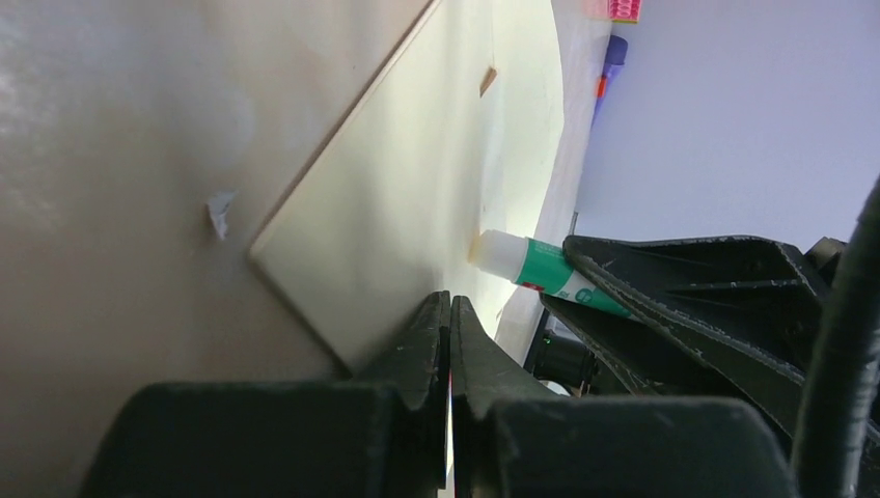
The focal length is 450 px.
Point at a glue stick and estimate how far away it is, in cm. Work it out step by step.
Location: (518, 258)
Edge pixels: (546, 293), (561, 249)
Apparent size = sqrt((561 - 546)^2 + (293 - 249)^2) = 46 px
Physical size: about 1.8 cm
Depth = focal length * physical size / apparent size = 450 * 1.8 / 46 = 17.6 cm
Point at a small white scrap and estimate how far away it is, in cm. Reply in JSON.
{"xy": [218, 204], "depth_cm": 5.9}
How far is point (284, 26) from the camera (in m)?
0.062
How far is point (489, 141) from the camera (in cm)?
16.7
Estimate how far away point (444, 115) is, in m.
0.122
